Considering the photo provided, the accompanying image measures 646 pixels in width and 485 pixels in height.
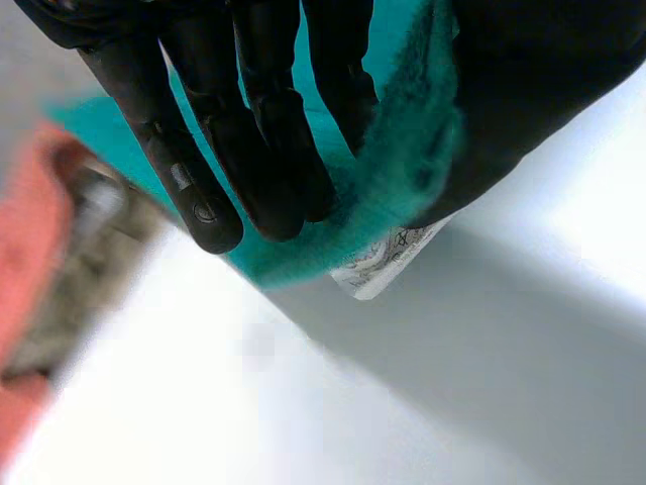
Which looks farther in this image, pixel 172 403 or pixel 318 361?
pixel 172 403

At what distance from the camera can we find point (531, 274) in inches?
6.72

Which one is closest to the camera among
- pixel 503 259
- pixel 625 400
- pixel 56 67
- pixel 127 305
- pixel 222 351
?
pixel 625 400

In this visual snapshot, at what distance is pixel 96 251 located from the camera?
1.057 feet

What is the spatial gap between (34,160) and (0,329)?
143 mm

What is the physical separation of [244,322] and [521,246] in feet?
0.537

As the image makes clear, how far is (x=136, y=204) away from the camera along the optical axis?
0.341m

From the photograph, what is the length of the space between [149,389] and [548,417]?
0.245m

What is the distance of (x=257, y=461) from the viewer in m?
0.200

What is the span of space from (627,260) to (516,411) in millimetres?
75

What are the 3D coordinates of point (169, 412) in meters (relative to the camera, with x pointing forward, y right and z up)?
(0.254, -0.100, -0.107)

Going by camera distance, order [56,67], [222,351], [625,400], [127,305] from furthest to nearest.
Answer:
[56,67], [127,305], [222,351], [625,400]

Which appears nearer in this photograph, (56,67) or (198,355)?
(198,355)

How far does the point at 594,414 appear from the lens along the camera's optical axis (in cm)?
14.2

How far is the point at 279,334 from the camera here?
0.229 m

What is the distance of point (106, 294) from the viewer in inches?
13.48

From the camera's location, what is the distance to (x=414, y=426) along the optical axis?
0.166m

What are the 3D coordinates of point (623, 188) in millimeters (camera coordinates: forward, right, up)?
(168, 128, 25)

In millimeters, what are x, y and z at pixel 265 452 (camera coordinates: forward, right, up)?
(200, -29, -105)

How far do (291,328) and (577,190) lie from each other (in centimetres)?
15.8

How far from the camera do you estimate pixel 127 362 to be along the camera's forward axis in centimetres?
30.5

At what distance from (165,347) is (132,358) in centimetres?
4.0

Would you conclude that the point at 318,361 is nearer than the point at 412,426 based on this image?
No
